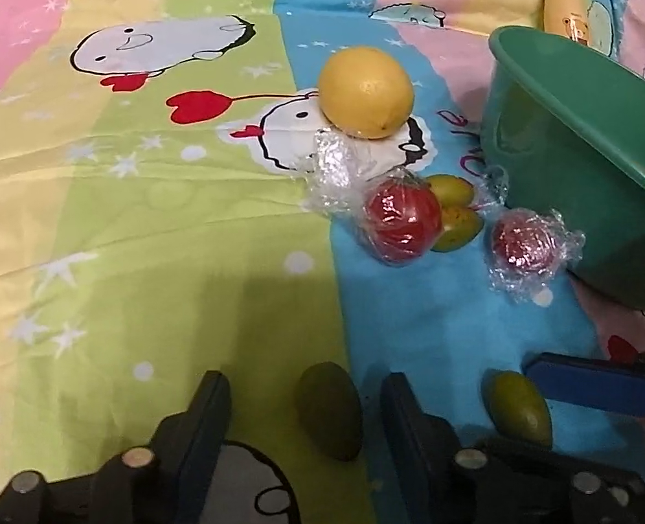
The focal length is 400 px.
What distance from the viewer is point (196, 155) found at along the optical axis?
0.624ft

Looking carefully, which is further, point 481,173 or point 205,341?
point 481,173

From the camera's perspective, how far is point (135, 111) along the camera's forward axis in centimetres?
21.3

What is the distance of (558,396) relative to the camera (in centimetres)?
12.4

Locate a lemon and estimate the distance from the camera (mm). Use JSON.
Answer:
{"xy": [366, 91], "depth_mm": 196}

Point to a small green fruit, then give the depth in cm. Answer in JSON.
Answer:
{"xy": [329, 419], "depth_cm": 11.2}

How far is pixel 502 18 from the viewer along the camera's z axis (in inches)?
17.24

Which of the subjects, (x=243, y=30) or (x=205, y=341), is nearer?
(x=205, y=341)

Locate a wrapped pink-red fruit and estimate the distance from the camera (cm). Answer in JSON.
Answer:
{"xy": [528, 247], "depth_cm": 15.3}

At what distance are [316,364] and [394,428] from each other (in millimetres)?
35

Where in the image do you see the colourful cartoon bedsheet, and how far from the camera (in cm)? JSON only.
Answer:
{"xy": [116, 247], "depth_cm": 14.8}

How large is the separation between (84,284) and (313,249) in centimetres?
9.4

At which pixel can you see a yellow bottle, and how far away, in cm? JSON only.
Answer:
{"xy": [563, 5], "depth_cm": 37.6}

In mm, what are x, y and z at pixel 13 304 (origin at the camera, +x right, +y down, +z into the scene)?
(-124, 15, 124)

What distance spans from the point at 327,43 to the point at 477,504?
347 mm

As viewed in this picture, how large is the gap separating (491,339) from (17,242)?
20.9 centimetres

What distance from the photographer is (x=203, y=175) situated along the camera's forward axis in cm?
18.2

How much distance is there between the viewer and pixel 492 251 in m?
0.17

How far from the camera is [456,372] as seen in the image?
0.13 metres

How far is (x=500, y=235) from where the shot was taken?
0.16 metres

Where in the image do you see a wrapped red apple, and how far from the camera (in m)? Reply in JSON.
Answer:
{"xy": [401, 221], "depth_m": 0.145}

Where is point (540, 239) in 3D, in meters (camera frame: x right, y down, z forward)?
(0.093, -0.011, 0.152)

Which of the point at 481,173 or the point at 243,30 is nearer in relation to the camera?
the point at 481,173
